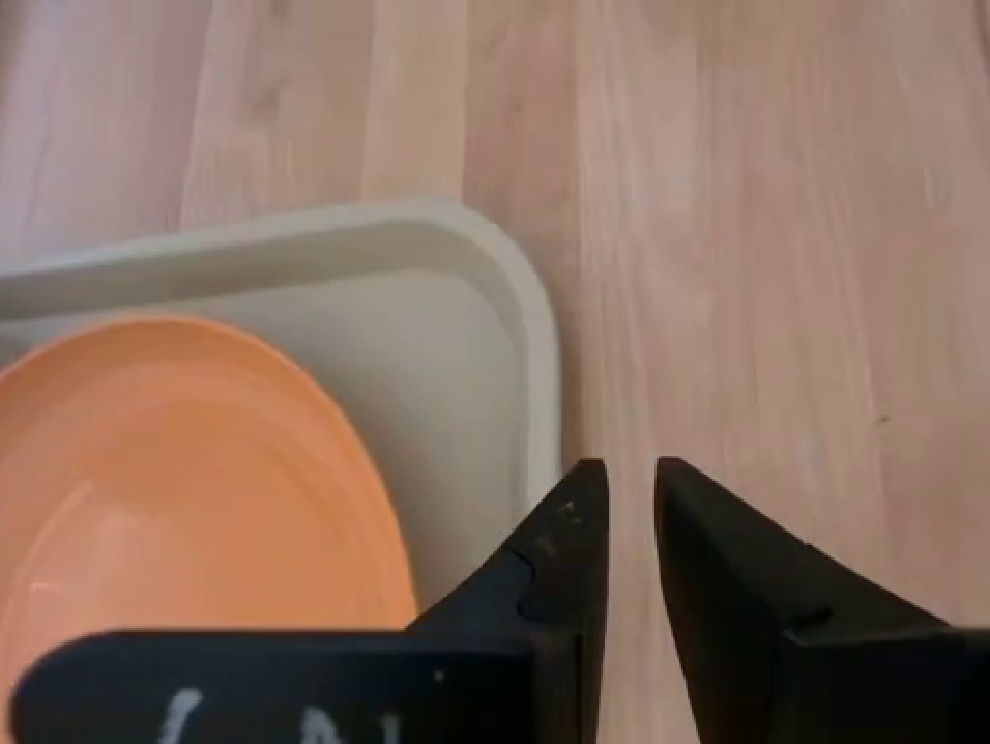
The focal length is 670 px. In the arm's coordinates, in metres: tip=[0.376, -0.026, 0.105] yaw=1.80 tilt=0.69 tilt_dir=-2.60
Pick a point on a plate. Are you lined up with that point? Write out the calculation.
Plate: pixel (141, 490)
Where the gripper would land if it went straight down: (693, 541)
Offset right in the picture ≈ -0.234 m
Offset up in the picture ≈ 0.026 m
Picture right, in the arm's axes = (cos(yaw), sin(yaw)) = (cos(1.80), sin(1.80)) = (-0.227, 0.974)
Picture up, in the arm's axes = (-sin(yaw), cos(yaw)) = (-0.974, -0.227)
Move = offset right × picture right + offset up × picture up = -0.234 × (-0.227, 0.974) + 0.026 × (-0.974, -0.227) = (0.028, -0.234) m
Target = tip + move = (0.376, -0.026) + (0.028, -0.234) = (0.404, -0.260) m
Distance to move = √(0.028² + (-0.234)²) = 0.236 m
Lined up (within 0.02 m)? 0.236 ≥ 0.02, so no
